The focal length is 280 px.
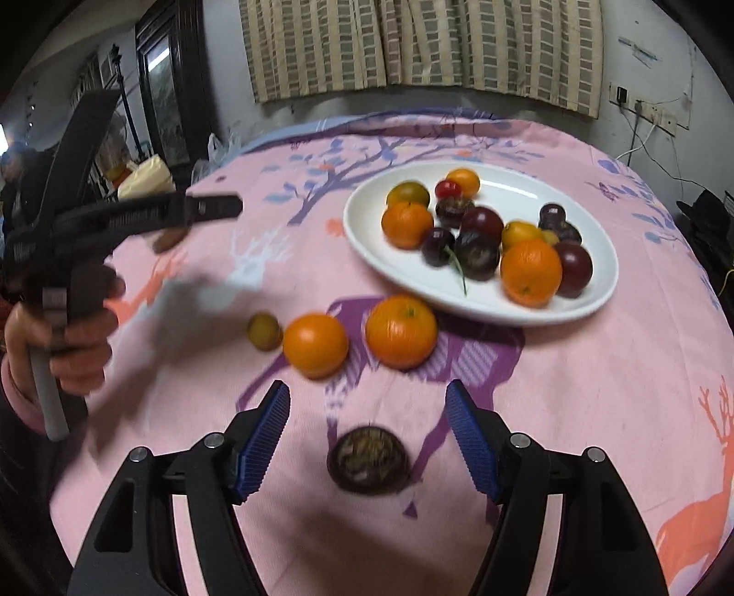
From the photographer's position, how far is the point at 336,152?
44.8cm

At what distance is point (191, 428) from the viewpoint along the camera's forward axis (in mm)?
149

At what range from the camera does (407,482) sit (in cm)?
12.5

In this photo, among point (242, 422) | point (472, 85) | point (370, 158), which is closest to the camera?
point (242, 422)

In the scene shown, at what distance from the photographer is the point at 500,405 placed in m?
0.14

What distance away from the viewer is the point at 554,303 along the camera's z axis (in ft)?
0.59

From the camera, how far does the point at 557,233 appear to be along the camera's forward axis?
208 mm

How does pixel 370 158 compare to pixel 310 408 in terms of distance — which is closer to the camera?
pixel 310 408

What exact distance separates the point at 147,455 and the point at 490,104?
119.9cm

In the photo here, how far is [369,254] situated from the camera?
0.19 metres

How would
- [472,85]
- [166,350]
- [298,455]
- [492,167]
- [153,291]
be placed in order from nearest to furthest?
1. [298,455]
2. [166,350]
3. [153,291]
4. [492,167]
5. [472,85]

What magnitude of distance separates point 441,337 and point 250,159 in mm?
550

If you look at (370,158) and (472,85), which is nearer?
(370,158)

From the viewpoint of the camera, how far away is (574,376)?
146 millimetres

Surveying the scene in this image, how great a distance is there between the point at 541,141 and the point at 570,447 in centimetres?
60.4

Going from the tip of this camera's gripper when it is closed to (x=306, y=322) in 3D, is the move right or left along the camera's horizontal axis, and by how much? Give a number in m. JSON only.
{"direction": "left", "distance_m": 0.037}

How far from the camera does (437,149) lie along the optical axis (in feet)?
1.37

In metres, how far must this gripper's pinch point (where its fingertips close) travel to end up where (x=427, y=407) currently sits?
0.04

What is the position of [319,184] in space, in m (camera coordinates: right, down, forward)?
(-0.071, -0.182, 0.367)

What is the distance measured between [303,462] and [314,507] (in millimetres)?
26

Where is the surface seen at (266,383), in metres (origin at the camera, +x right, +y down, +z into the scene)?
(-0.066, 0.046, 0.171)

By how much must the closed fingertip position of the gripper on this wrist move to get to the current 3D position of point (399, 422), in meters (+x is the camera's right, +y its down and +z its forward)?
(0.016, 0.025, 0.019)

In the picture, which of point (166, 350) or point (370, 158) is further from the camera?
point (370, 158)

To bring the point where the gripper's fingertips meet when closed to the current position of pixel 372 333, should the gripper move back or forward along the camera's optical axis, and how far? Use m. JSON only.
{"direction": "forward", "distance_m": 0.034}

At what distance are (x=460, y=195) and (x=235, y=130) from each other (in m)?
1.58

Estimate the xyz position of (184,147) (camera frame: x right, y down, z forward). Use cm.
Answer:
(-107.6, -96.0, 117.5)

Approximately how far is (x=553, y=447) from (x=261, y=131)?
4.713 feet
